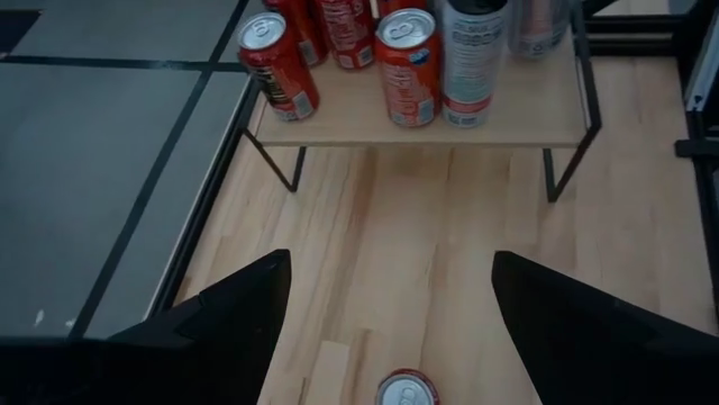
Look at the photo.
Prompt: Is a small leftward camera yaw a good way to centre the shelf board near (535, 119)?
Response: no

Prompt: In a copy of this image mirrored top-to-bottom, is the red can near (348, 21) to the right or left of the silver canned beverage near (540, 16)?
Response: left

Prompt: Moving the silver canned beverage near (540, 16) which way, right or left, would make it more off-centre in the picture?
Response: right

